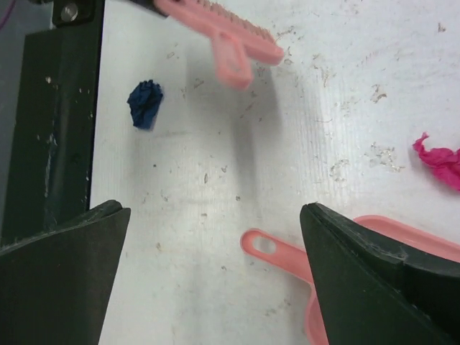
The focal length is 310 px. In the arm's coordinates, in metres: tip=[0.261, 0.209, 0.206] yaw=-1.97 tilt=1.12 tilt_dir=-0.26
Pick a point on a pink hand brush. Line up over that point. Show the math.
Pink hand brush: pixel (230, 35)
Spot straight below the gripper: (257, 227)
Error right in the image ≈ 0.001 m
Error up in the image ≈ 0.123 m
Image right, in the arm's axes = (cos(yaw), sin(yaw)) = (cos(-1.97), sin(-1.97)) = (-0.389, -0.921)
Image up, in the arm's axes = (-sin(yaw), cos(yaw)) = (0.921, -0.389)
Move = error right * image right + error up * image up = 0.001 * (-0.389, -0.921) + 0.123 * (0.921, -0.389) = (0.113, -0.049) m
Target = tip + move = (0.261, 0.209) + (0.113, -0.049) = (0.374, 0.160) m
Distance to move = sqrt(0.113^2 + (-0.049)^2) = 0.123 m
Lined up already (within 0.02 m)? 0.123 >= 0.02, so no
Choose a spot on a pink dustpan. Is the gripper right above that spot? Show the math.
Pink dustpan: pixel (287, 258)
Spot straight below the gripper: (257, 227)
Error right in the image ≈ 0.027 m
Error up in the image ≈ -0.028 m
Image right, in the arm's axes = (cos(yaw), sin(yaw)) = (cos(-1.97), sin(-1.97)) = (-0.389, -0.921)
Image up, in the arm's axes = (-sin(yaw), cos(yaw)) = (0.921, -0.389)
Move = error right * image right + error up * image up = 0.027 * (-0.389, -0.921) + (-0.028) * (0.921, -0.389) = (-0.036, -0.014) m
Target = tip + move = (0.261, 0.209) + (-0.036, -0.014) = (0.225, 0.195) m
Distance to move = sqrt((-0.036)^2 + (-0.014)^2) = 0.039 m
Lined up (within 0.02 m)? 0.039 >= 0.02, so no
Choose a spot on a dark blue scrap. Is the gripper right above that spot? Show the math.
Dark blue scrap: pixel (147, 95)
Spot straight below the gripper: (257, 227)
Error right in the image ≈ -0.135 m
Error up in the image ≈ 0.165 m
Image right, in the arm's axes = (cos(yaw), sin(yaw)) = (cos(-1.97), sin(-1.97)) = (-0.389, -0.921)
Image up, in the arm's axes = (-sin(yaw), cos(yaw)) = (0.921, -0.389)
Move = error right * image right + error up * image up = -0.135 * (-0.389, -0.921) + 0.165 * (0.921, -0.389) = (0.204, 0.060) m
Target = tip + move = (0.261, 0.209) + (0.204, 0.060) = (0.465, 0.269) m
Distance to move = sqrt(0.204^2 + 0.060^2) = 0.213 m
Lined up (within 0.02 m)? 0.213 >= 0.02, so no
